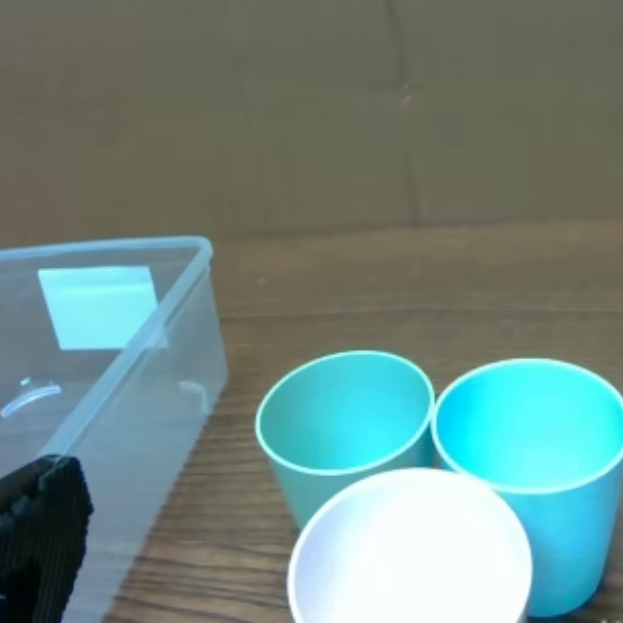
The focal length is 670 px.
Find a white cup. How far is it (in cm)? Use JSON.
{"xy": [410, 552], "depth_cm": 22.3}
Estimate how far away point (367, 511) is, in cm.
23.1
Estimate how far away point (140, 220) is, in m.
0.685
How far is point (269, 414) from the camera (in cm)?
28.5
